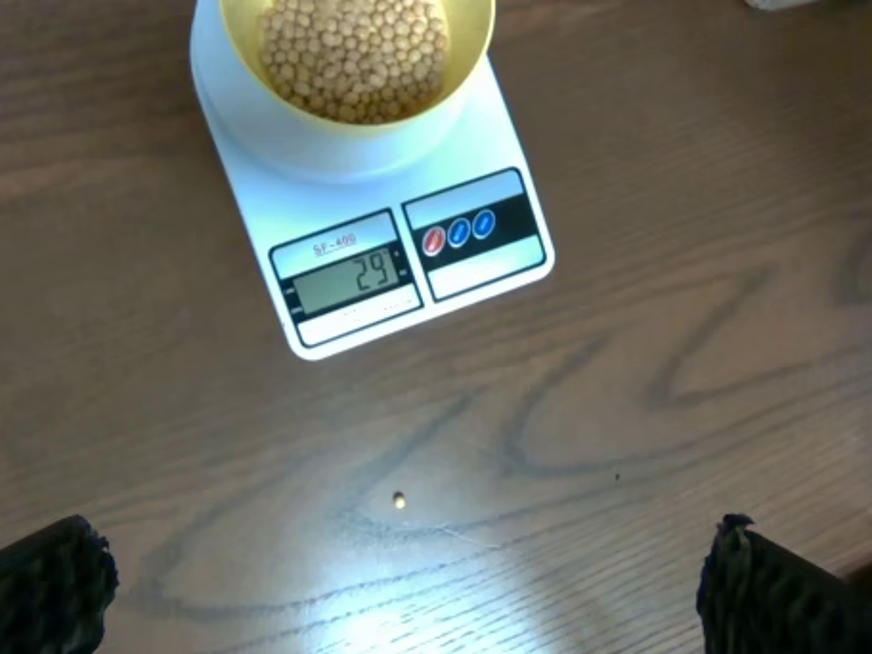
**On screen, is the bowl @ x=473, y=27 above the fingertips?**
yes

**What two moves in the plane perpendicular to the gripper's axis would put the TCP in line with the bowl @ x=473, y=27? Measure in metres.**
right by 0.028 metres, then up by 0.078 metres

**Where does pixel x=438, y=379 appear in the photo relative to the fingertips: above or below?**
above

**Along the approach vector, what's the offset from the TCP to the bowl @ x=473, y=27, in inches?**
around 9.9 inches

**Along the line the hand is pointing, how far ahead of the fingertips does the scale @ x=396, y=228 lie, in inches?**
around 9.9 inches

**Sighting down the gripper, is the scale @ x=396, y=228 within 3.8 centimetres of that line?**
yes

